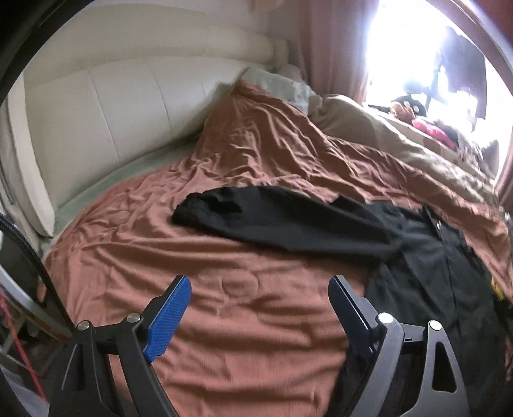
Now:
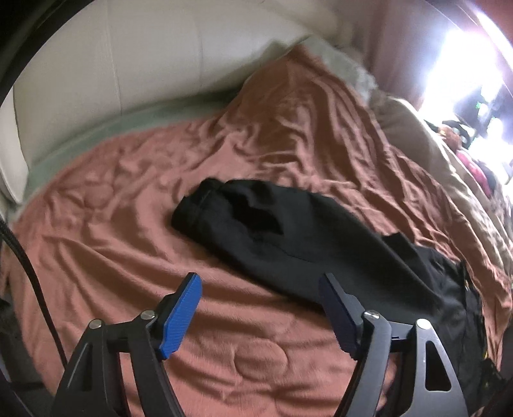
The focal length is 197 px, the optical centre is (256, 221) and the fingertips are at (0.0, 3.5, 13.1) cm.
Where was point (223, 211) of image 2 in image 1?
[203, 207]
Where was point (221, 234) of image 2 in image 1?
[204, 219]
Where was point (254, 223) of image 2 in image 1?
[223, 210]
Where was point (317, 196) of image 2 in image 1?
[266, 187]
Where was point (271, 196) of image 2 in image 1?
[232, 193]
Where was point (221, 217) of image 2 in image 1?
[202, 210]
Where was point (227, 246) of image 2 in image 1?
[209, 224]
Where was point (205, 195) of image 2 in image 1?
[189, 202]
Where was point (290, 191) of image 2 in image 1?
[245, 188]
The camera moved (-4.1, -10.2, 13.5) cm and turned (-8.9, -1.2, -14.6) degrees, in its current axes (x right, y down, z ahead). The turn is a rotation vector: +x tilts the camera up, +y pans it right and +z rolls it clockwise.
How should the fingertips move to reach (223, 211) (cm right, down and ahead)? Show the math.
Match in image 1: (203, 207)
Lens distortion: small
Corrected for the turn = (203, 207) rotated by (8.9, 1.2, 14.6) degrees = (215, 163)
Parallax in y = 163 − 211 = -48 px
Pixels from centre = 163 − 221 = -58 px
Depth = (focal length × move down − pixels from centre × move ahead) ÷ parallax = (197 × (-10.2) − (-58) × 13.5) ÷ (-48) = (-2009.4 − (-783)) ÷ (-48) = -1226.4 ÷ (-48) = 25.6 cm
Right of the camera = (x − centre x) × depth ÷ focal length = (223 − 256) × 25.6 ÷ 197 = -4.3 cm
Down from the camera = (y − centre y) × depth ÷ focal length = (211 − 221) × 25.6 ÷ 197 = -1.3 cm
From the fingertips = (right, down, depth) − fingertips = (-4.3, -1.3, 25.6) − (0.0, 3.5, 13.1) = (-4.3, -4.8, 12.5) cm
Between the fingers? no
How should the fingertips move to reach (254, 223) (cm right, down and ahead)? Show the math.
Match in image 1: (223, 210)
Lens distortion: small
Corrected for the turn = (223, 210) rotated by (8.9, 1.2, 14.6) degrees = (234, 171)
Parallax in y = 171 − 223 = -52 px
Pixels from centre = 171 − 221 = -50 px
Depth = (focal length × move down − pixels from centre × move ahead) ÷ parallax = (197 × (-10.2) − (-50) × 13.5) ÷ (-52) = (-2009.4 − (-675)) ÷ (-52) = -1334.4 ÷ (-52) = 25.7 cm
Right of the camera = (x − centre x) × depth ÷ focal length = (254 − 256) × 25.7 ÷ 197 = -0.3 cm
Down from the camera = (y − centre y) × depth ÷ focal length = (223 − 221) × 25.7 ÷ 197 = 0.3 cm
From the fingertips = (right, down, depth) − fingertips = (-0.3, 0.3, 25.7) − (0.0, 3.5, 13.1) = (-0.3, -3.2, 12.6) cm
Between the fingers? no
